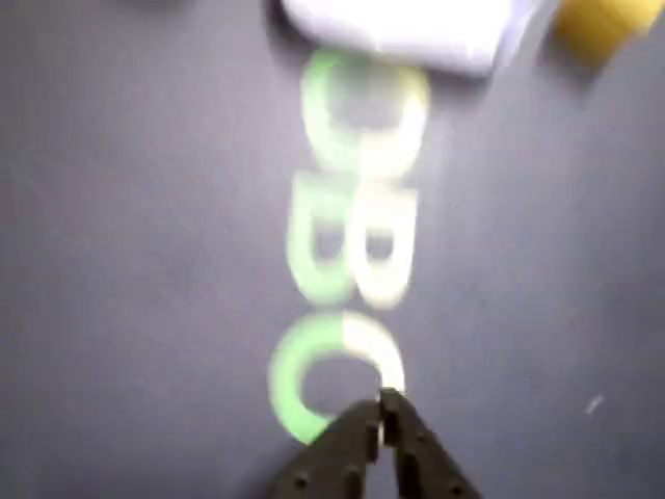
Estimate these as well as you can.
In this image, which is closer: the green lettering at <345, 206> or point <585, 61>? The green lettering at <345, 206>
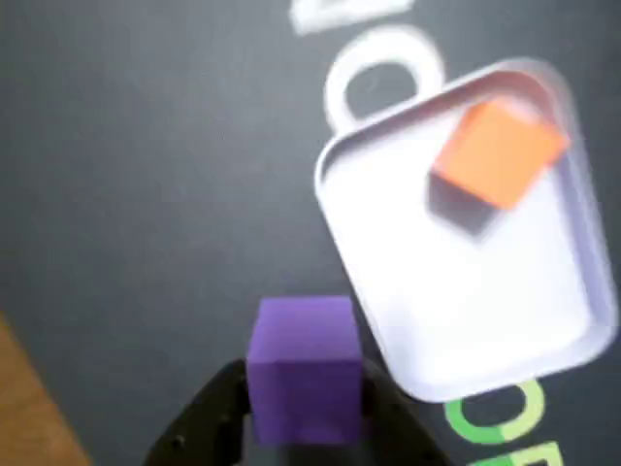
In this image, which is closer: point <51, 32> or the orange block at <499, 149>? The orange block at <499, 149>
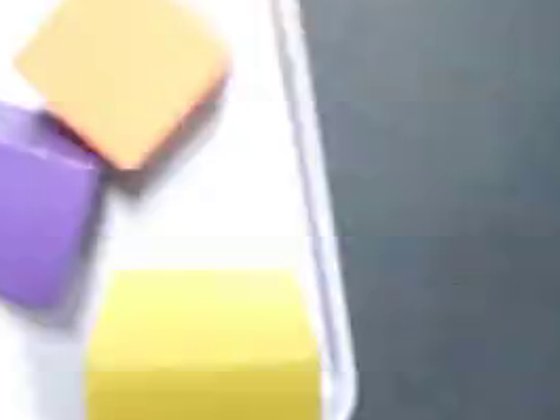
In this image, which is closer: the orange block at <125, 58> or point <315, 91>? The orange block at <125, 58>
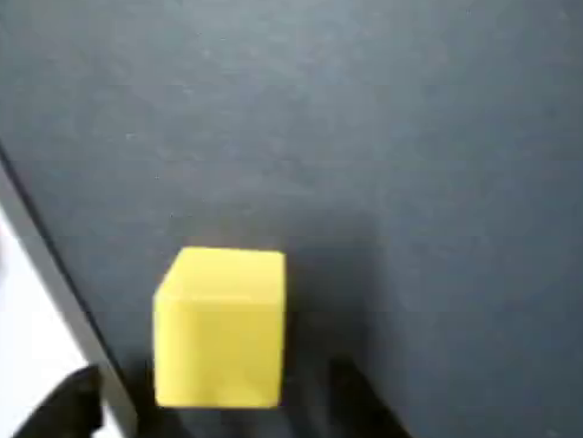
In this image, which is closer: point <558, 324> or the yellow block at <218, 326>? The yellow block at <218, 326>
